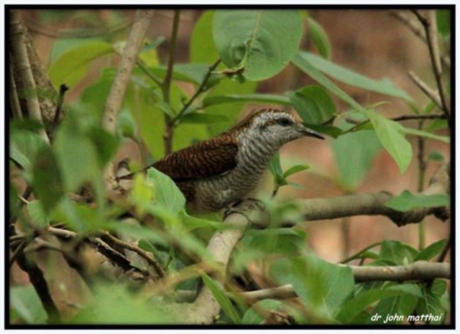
**Depth estimate for the spot at (19,45), please.**
around 97.1 centimetres

**From the camera's point of view, is the thin twig @ (168,85) more than 64 centimetres away?**
yes

**which one is more distant the bare branch @ (124,80) or the bird @ (230,159)**
the bird

**Measure the bare branch @ (124,80) to the bird @ (230,159), straight line.**
around 25.2 centimetres

